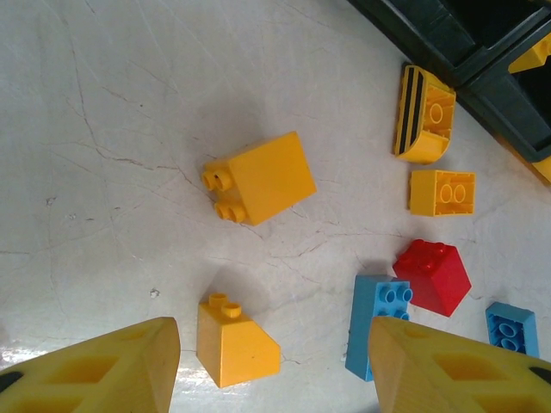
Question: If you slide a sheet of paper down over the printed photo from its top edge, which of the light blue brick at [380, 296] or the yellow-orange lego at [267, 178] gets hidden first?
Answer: the yellow-orange lego

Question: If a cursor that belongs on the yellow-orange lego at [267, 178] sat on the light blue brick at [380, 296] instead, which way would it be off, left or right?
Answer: right

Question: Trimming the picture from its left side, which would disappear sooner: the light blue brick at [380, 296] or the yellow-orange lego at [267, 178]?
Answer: the yellow-orange lego

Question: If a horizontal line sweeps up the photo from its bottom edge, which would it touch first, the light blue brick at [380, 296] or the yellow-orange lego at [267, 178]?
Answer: the light blue brick

